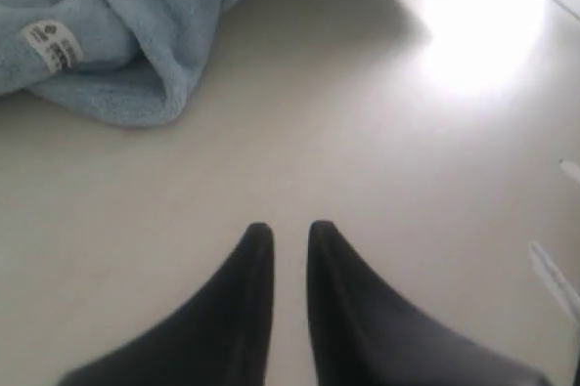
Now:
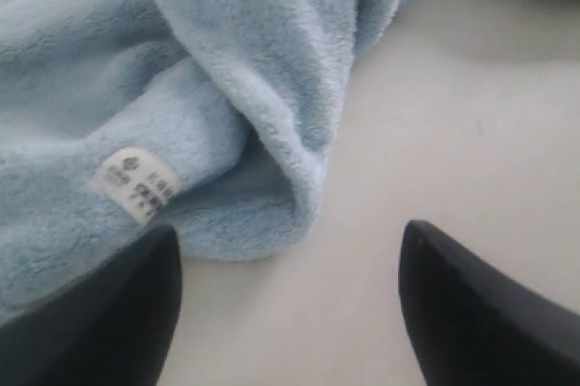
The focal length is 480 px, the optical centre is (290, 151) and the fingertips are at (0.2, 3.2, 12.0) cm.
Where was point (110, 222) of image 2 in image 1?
[28, 61]
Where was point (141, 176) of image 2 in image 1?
[56, 38]
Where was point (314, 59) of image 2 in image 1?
[188, 2]
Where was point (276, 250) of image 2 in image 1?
[146, 123]
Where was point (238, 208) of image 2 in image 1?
[123, 88]
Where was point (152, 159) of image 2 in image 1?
[66, 30]
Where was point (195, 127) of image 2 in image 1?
[99, 24]
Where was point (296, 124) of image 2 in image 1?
[172, 44]
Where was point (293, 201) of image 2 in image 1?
[164, 92]
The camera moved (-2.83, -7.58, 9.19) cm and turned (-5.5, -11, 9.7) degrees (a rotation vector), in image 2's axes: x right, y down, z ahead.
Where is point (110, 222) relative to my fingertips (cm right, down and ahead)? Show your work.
In image 1: (28, 61)
Lens distortion: small
Without the rotation = (28, 61) rotated by (5.5, 11, -9.7) degrees = (120, 57)
Shift in y = 57 - 222 = -165 px
Pixels from centre = 57 - 151 = -94 px
Depth = (focal length · move down - pixels from centre · move ahead) / shift = (480 · (-7.58) - (-94) · 9.19) / (-165) = (-3638.4 - (-863.86)) / (-165) = -2774.54 / (-165) = 16.8 cm
Right of the camera = (x - centre x) · depth / focal length = (110 - 290) · 16.8 / 480 = -6.3 cm
Down from the camera = (y - centre y) · depth / focal length = (222 - 151) · 16.8 / 480 = 2.5 cm
Offset = (right, down, depth) - fingertips = (-6.3, 2.5, 16.8) - (0.2, 3.2, 12.0) = (-6.5, -0.7, 4.8) cm
Between the fingers? no
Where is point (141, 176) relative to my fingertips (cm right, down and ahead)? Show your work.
In image 1: (56, 38)
Lens distortion: small
Without the rotation = (56, 38) rotated by (5.5, 11, -9.7) degrees = (139, 30)
Shift in y = 30 - 176 = -146 px
Pixels from centre = 30 - 151 = -121 px
Depth = (focal length · move down - pixels from centre · move ahead) / shift = (480 · (-7.58) - (-121) · 9.19) / (-146) = (-3638.4 - (-1111.99)) / (-146) = -2526.41 / (-146) = 17.3 cm
Right of the camera = (x - centre x) · depth / focal length = (141 - 290) · 17.3 / 480 = -5.4 cm
Down from the camera = (y - centre y) · depth / focal length = (176 - 151) · 17.3 / 480 = 0.9 cm
Offset = (right, down, depth) - fingertips = (-5.4, 0.9, 17.3) - (0.2, 3.2, 12.0) = (-5.6, -2.3, 5.3) cm
Between the fingers? no
